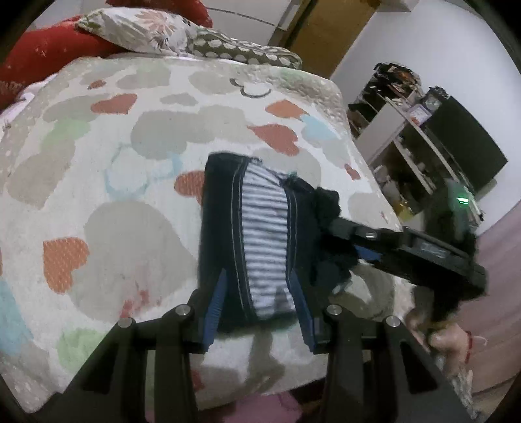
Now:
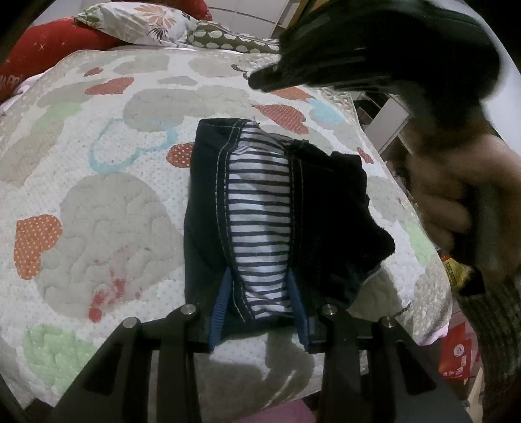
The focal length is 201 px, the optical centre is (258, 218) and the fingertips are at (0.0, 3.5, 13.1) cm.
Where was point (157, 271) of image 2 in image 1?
[172, 283]
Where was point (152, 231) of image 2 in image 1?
[167, 252]
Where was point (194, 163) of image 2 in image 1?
[206, 196]
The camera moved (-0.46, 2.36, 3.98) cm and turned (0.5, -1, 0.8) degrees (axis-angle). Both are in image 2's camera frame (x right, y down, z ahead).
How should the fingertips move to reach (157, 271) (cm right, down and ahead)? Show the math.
In image 1: (172, 283)
Lens distortion: large, but it has little effect on this depth
With the camera's turn undone = (172, 283) rotated by (-0.5, 1, -0.8) degrees = (177, 286)
Disparity in x = 177 - 157 = 20 px
Pixels from centre = 177 - 258 = -81 px
Depth = (focal length * move right - pixels from centre * move ahead) / disparity = (201 * (-0.46) - (-81) * 3.98) / 20 = (-92.46 - (-322.38)) / 20 = 229.92 / 20 = 11.5 cm
Right of the camera ≈ -6.6 cm
Down from the camera ≈ 3.5 cm
Offset = (right, down, depth) - fingertips = (-6.6, 3.5, 11.5) - (0.0, 3.5, 13.1) = (-6.6, 0.0, -1.6) cm
If I closed now, would that point be between the fingertips? no
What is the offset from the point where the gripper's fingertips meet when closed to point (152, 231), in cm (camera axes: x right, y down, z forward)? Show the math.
In image 1: (167, 252)
Lens distortion: too large to triangulate
Depth by eye ≈ 12.5 cm
Right of the camera ≈ -7.3 cm
Down from the camera ≈ 0.9 cm
Offset = (right, down, depth) - fingertips = (-7.3, 0.9, 12.5) - (0.0, 3.5, 13.1) = (-7.3, -2.6, -0.6) cm
If I closed now, would that point be between the fingertips? no
